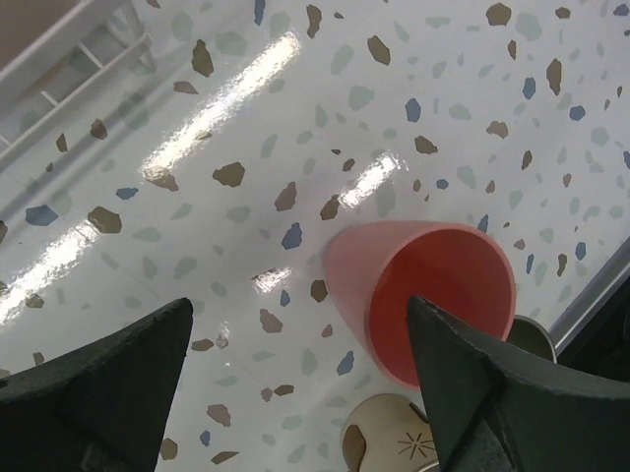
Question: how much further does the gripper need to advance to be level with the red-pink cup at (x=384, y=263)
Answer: Approximately 1.8 cm.

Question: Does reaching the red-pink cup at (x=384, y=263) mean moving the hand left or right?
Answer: Going by the photo, right.

